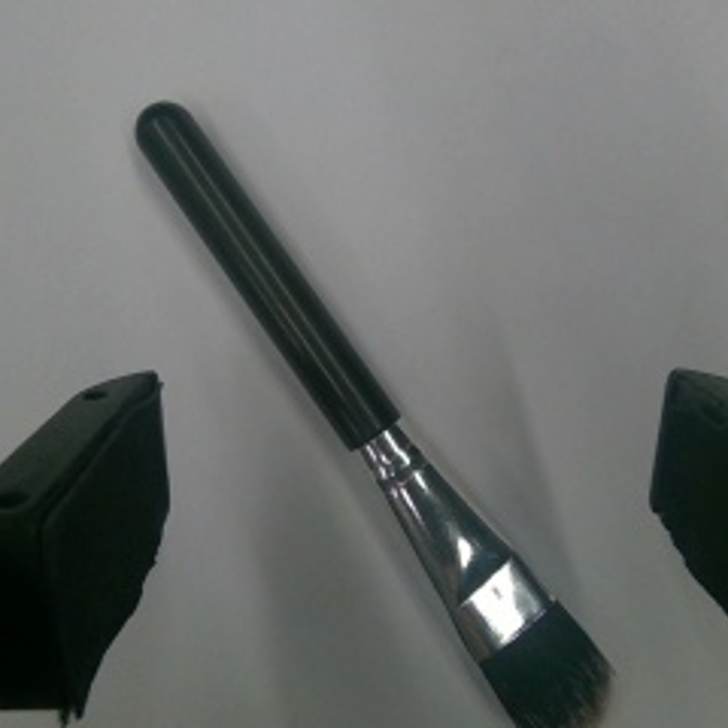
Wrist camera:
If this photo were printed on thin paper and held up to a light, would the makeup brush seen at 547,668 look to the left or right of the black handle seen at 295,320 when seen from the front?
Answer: right
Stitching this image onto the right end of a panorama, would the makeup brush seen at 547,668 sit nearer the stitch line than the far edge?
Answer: no
